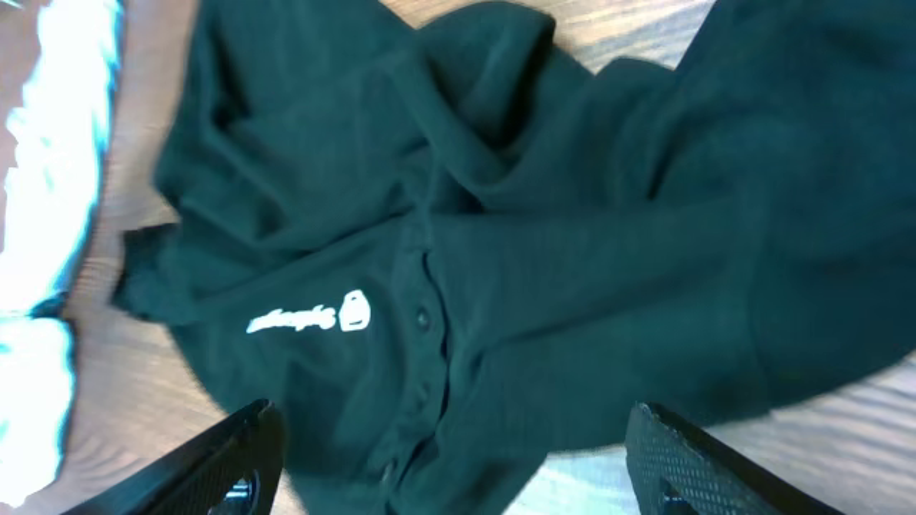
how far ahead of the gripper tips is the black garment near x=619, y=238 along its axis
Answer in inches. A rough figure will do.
Estimated 3 inches.
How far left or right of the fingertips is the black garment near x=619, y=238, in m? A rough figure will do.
0.05 meters to the right, roughly.
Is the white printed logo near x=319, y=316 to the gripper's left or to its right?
From what I can see, left.
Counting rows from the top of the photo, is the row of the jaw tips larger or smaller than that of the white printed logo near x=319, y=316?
The row number is larger for the jaw tips.
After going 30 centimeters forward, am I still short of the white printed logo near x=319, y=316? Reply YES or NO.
NO
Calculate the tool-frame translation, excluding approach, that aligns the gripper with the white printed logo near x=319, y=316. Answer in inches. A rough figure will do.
Move 3 inches to the left and 3 inches down.
